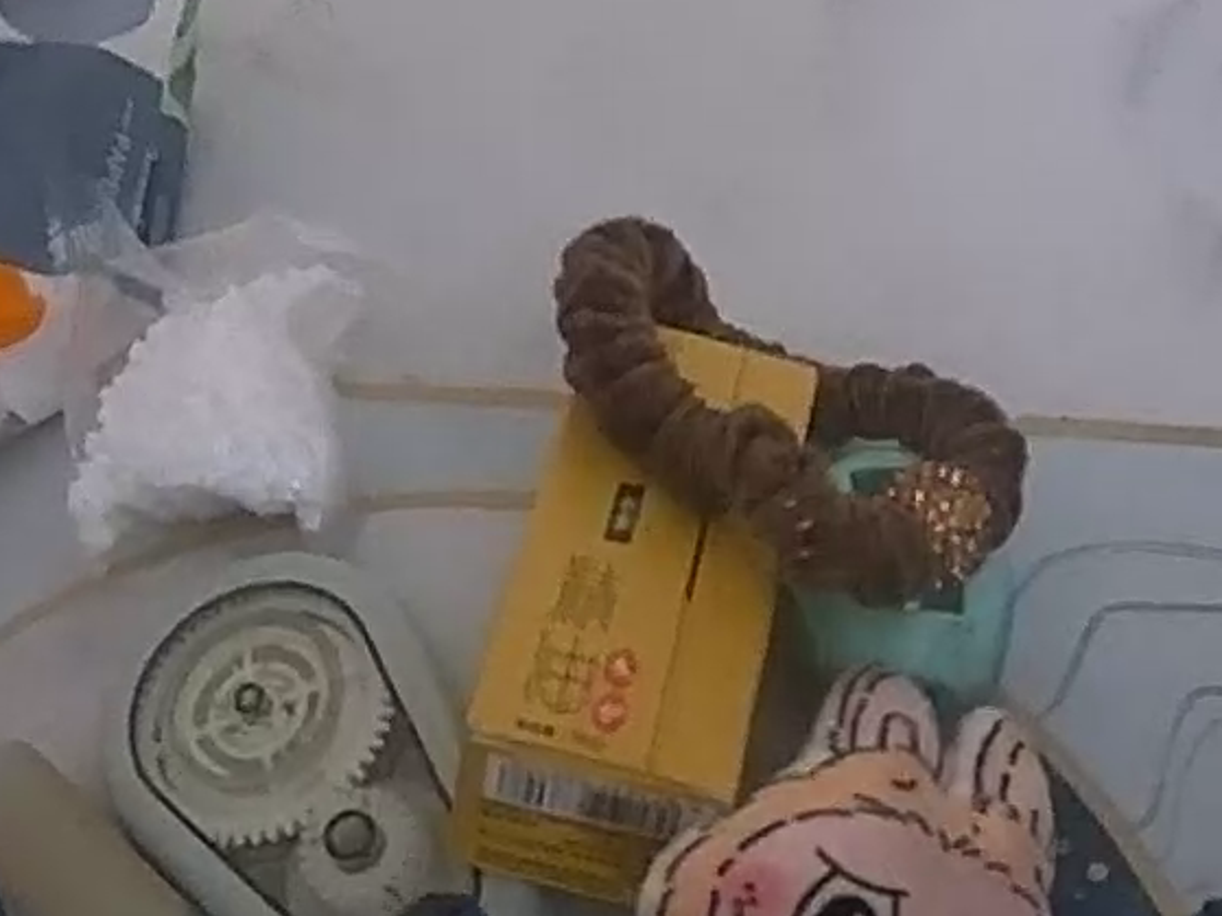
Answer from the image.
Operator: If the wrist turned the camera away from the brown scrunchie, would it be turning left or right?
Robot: left
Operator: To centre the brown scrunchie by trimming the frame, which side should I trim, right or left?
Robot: left
